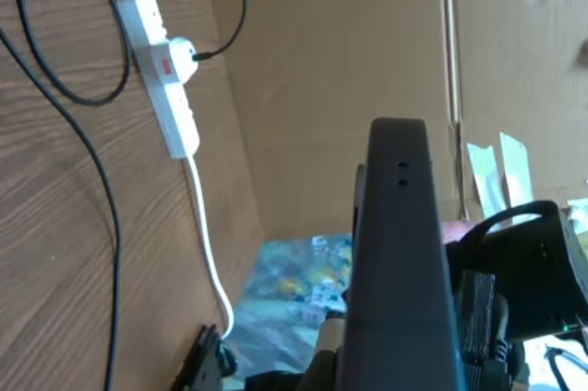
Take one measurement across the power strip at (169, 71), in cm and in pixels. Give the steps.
True size ≈ 6.6 cm
Opposite edges: (144, 81), (196, 62)
Size in the image = √((196 - 144)² + (81 - 62)²) = 55 px
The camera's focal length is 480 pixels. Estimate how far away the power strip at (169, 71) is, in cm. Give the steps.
Distance from the camera = focal length × true size / size in the image = 480 × 6.6 / 55 = 57.6 cm
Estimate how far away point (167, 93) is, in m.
0.602
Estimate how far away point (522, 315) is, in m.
0.234
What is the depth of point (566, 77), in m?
0.951
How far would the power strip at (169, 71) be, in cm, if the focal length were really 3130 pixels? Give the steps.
Distance from the camera = focal length × true size / size in the image = 3130 × 6.6 / 55 = 375.6 cm
